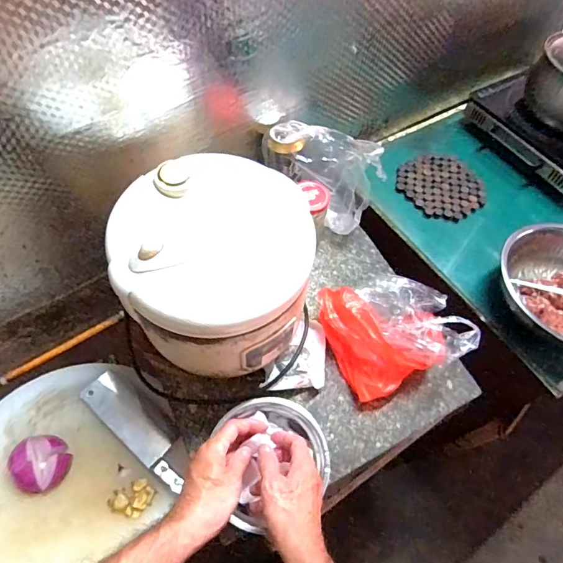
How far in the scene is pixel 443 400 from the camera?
0.656 metres

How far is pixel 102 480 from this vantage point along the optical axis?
635mm

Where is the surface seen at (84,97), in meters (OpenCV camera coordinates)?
(-0.233, -0.217, 0.494)

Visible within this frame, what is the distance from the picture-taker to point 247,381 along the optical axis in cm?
65.1

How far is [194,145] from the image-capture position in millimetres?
647

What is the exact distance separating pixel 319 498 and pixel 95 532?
366mm

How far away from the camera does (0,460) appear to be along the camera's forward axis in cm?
62.3

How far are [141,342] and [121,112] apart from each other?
338 mm

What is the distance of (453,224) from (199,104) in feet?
1.740

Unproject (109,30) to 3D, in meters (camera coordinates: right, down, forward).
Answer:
(-0.187, -0.272, 0.453)

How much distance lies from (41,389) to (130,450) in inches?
7.11

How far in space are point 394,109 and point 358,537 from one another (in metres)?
1.210

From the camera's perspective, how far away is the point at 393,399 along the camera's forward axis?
2.152 ft

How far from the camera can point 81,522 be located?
1.997ft

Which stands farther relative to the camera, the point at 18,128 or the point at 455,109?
the point at 455,109

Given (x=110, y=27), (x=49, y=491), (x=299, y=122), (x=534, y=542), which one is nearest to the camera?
(x=110, y=27)

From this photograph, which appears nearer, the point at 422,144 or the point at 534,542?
the point at 422,144

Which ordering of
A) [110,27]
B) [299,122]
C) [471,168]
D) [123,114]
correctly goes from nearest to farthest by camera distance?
[110,27] → [123,114] → [299,122] → [471,168]

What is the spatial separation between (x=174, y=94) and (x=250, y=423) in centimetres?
43.8

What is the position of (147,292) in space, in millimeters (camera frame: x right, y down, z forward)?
(-150, 13, 467)

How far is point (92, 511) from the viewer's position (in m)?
0.616

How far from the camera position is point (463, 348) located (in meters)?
0.603

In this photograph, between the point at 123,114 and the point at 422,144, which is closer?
the point at 123,114
